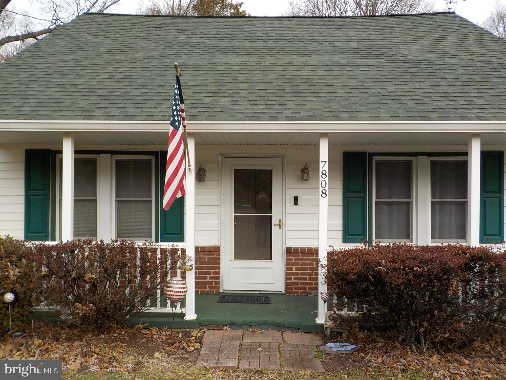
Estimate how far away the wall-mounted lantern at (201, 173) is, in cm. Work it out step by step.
Edge pixels: (200, 164), (200, 182)
Real span ~ 27.0 cm
Span in pixels = 182 - 164 = 18 px
Focal length ~ 440 px
Depth = focal length * real span / span in pixels = 440 * 27.0 / 18 = 660.0 cm
